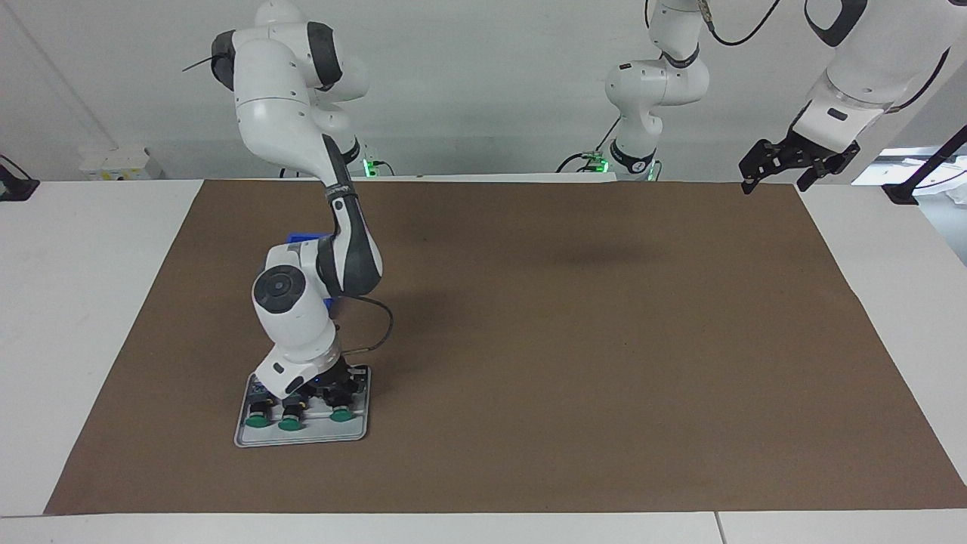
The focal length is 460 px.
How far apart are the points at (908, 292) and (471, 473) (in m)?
1.080
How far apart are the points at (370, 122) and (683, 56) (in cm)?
117.8
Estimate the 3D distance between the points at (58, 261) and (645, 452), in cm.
133.5
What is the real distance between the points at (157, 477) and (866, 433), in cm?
129.3
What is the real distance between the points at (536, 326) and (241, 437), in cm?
60.3
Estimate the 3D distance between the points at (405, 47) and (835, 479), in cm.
162.0
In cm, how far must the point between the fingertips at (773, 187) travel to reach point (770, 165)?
7.5
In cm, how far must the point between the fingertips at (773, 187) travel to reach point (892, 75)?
25.0
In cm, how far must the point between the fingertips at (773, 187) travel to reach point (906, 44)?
28.8
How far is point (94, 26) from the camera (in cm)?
146.8
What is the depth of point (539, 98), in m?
1.761
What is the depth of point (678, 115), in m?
1.844
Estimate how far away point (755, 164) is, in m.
0.682
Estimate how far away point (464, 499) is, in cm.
79.2
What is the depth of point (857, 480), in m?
0.829
